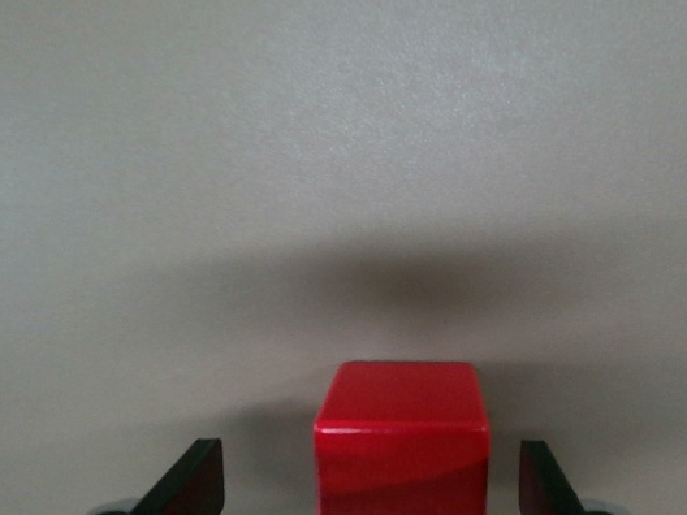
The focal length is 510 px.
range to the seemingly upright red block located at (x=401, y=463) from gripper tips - 1.2 inches
